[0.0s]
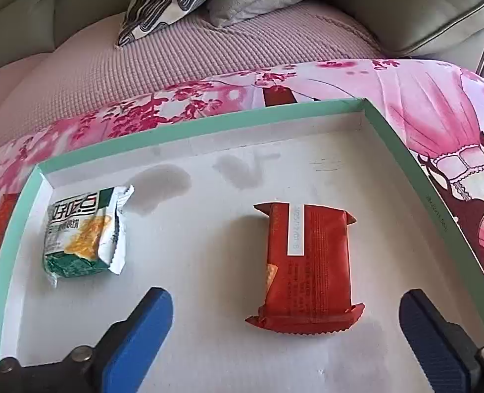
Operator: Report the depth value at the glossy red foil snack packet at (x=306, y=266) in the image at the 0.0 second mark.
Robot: 13.9cm.
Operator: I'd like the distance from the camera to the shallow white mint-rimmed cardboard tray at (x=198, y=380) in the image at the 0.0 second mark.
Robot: 13.2cm.
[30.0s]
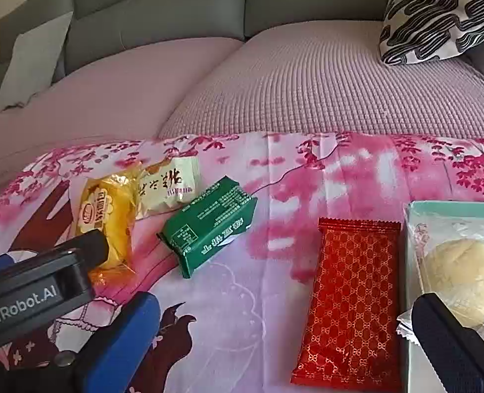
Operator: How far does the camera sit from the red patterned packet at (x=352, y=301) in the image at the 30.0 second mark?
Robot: 16.3cm.
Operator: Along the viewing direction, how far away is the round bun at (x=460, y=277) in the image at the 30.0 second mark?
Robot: 12.2cm.
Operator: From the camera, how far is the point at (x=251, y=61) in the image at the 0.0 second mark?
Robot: 35.1cm.
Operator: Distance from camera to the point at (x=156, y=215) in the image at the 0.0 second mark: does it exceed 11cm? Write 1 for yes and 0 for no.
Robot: 1
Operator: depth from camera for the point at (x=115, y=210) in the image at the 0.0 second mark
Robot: 17.8cm.
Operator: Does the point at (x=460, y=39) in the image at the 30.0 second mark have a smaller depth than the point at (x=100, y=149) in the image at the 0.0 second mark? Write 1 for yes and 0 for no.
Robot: 0
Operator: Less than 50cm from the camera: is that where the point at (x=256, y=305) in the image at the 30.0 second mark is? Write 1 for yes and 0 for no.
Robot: 1
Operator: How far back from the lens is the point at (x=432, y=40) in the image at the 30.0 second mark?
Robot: 33.1cm.
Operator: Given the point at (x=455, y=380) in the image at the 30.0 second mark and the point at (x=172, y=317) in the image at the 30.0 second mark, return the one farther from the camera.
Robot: The point at (x=172, y=317) in the image at the 30.0 second mark.
